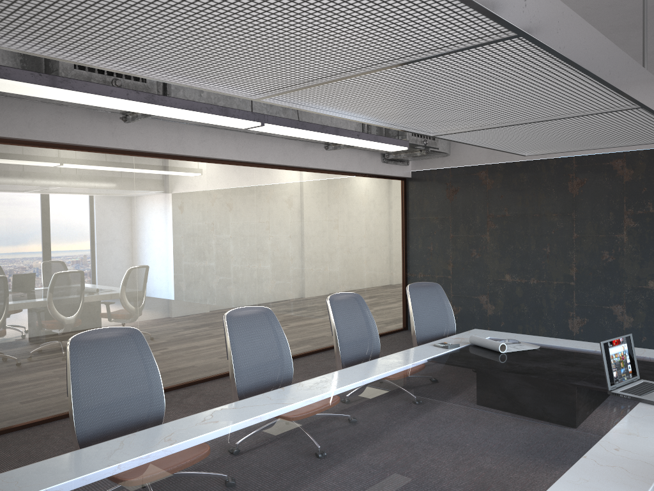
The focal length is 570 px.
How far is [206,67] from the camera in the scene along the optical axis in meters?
2.27

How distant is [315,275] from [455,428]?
5026 millimetres

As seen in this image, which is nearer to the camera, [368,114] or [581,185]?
[368,114]

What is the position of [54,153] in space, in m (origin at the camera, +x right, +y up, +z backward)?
(-2.40, 0.81, -4.99)

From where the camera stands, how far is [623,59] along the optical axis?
8.88 ft

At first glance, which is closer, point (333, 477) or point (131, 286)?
point (333, 477)

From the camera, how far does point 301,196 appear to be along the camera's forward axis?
731 cm

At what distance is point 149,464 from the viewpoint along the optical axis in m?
2.23

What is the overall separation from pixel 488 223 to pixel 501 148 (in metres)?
3.51

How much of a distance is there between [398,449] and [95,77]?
120 inches

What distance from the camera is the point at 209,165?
6.22 metres

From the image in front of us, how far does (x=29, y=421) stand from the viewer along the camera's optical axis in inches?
191

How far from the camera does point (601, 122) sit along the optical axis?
3.64 metres

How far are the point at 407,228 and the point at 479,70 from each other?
674 cm

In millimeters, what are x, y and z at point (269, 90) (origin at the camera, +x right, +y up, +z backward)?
(-269, 728, -2662)

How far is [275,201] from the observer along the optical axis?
697 centimetres

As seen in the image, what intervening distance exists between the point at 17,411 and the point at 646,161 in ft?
23.5

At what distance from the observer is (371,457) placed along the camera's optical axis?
226 cm

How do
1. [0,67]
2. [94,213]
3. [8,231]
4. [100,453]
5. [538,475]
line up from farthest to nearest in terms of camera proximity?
[94,213] → [8,231] → [0,67] → [100,453] → [538,475]

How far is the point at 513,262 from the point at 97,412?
641 centimetres

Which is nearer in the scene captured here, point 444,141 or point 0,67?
point 0,67

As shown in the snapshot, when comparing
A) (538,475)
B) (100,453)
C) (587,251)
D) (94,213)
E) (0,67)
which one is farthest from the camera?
(587,251)

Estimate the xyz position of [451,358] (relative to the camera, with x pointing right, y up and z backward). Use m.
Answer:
(0.86, -0.78, -3.91)
